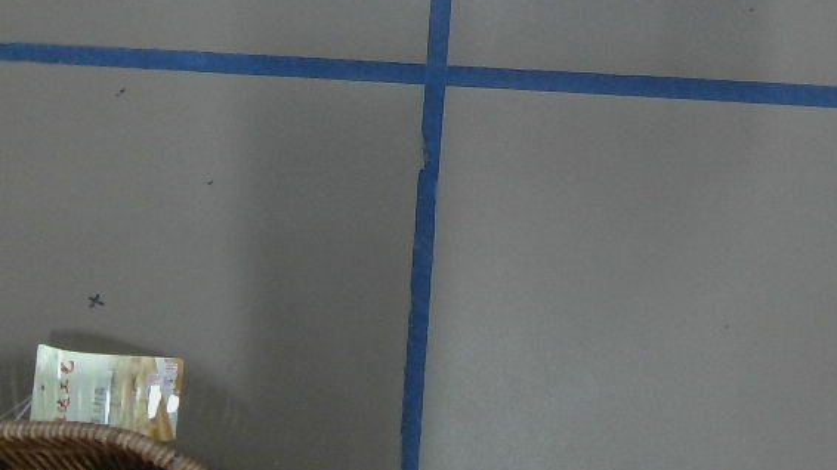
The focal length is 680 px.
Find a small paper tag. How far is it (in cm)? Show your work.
Pixel: (108, 387)
Opposite edges: (33, 383), (179, 401)
Span in pixels = sqrt((179 - 33)^2 + (401 - 383)^2) = 147 px
Physical span: about 7.2 cm
Distance = focal length * physical span / span in pixels = 680 * 7.2 / 147 = 33.3 cm
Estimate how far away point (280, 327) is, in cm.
34.0
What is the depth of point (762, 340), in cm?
32.2
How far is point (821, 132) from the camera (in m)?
0.319
